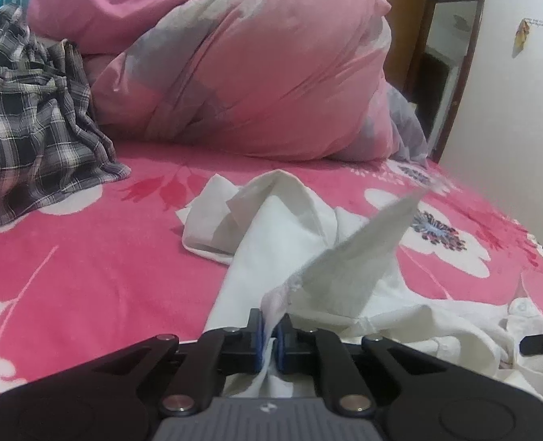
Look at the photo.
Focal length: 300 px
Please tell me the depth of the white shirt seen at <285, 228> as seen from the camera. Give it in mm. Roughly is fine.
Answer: 220
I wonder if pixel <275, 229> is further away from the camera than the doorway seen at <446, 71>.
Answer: No.
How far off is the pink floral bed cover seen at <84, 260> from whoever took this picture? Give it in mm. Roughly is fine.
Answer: 208
